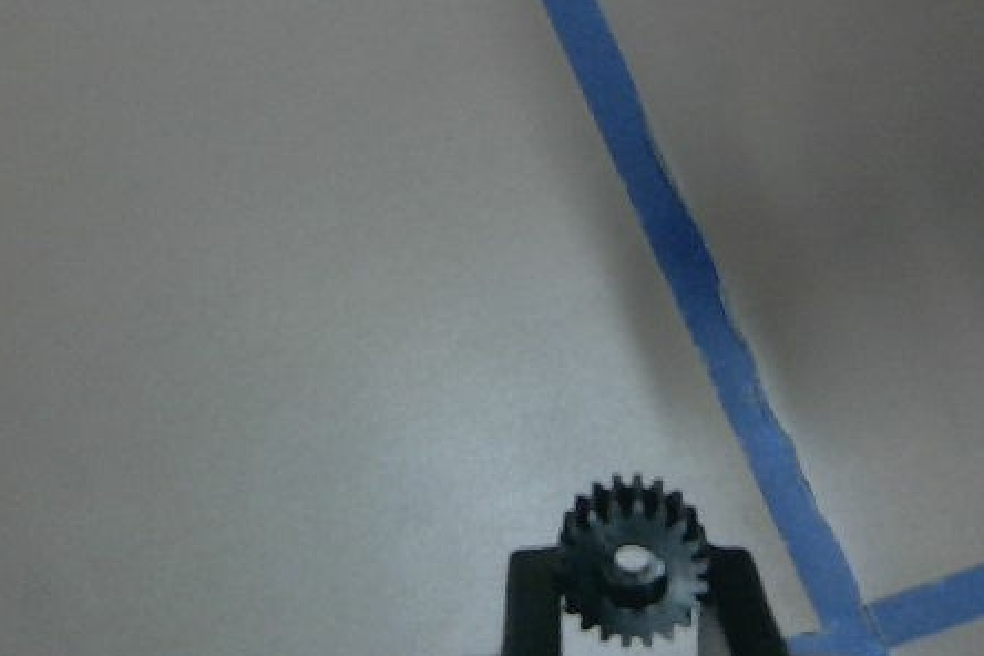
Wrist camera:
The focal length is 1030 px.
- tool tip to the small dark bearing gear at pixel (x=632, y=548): 0.01m.
